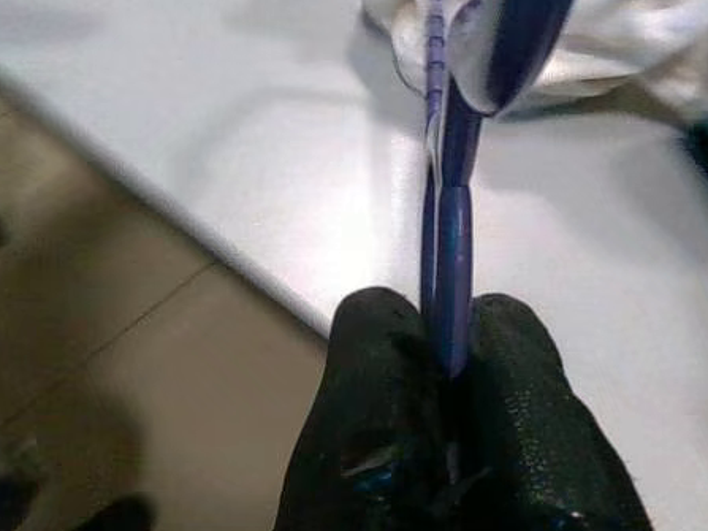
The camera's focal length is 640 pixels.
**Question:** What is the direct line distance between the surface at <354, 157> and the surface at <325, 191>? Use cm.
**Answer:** The surface at <325, 191> lies at a distance from the surface at <354, 157> of about 1.9 cm.

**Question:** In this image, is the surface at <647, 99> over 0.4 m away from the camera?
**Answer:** no

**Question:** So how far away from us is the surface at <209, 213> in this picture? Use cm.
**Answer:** The distance between the lens and the surface at <209, 213> is 22.1 cm.

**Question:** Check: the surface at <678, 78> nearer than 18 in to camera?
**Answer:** yes

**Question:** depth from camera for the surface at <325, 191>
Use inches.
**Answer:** The distance between the lens and the surface at <325, 191> is 8.9 in.

